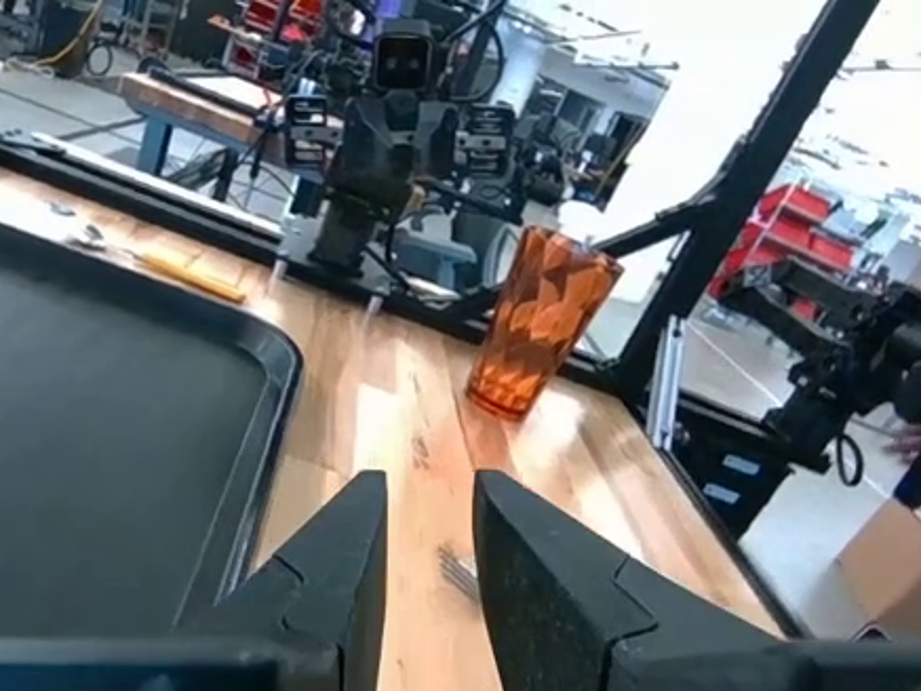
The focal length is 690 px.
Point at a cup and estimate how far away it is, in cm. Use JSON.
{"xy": [565, 274], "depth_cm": 57.4}
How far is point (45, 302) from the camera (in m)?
0.483
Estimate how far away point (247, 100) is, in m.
1.914
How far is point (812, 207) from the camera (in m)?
4.660
